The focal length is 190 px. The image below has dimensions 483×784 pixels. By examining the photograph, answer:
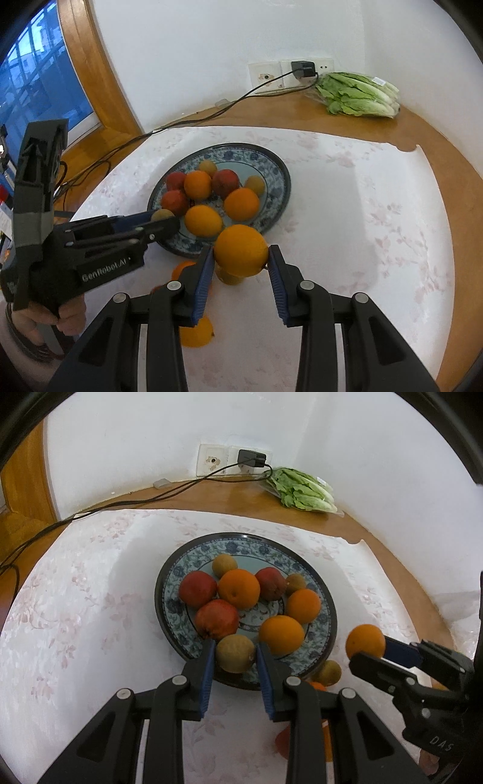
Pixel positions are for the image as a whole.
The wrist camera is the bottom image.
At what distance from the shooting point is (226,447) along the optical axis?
360mm

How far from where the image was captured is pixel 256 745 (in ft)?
0.343

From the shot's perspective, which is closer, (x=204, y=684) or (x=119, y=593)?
(x=204, y=684)

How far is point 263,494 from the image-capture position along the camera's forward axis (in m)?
0.392

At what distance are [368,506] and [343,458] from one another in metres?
0.186

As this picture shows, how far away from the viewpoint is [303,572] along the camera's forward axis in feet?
0.685

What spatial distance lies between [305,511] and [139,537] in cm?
36.7

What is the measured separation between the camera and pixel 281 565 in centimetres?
21.5

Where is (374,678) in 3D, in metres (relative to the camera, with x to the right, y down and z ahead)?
(0.092, 0.052, 0.088)

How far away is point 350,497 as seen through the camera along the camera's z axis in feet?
1.568

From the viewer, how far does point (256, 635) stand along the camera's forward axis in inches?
6.17

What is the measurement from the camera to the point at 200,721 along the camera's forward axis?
0.109m

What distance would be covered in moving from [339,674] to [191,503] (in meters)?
0.335

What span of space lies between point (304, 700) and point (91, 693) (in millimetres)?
145

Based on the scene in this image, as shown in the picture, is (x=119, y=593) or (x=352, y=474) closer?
(x=119, y=593)

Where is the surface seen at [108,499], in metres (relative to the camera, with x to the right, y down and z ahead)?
(-0.255, -0.204, 0.276)
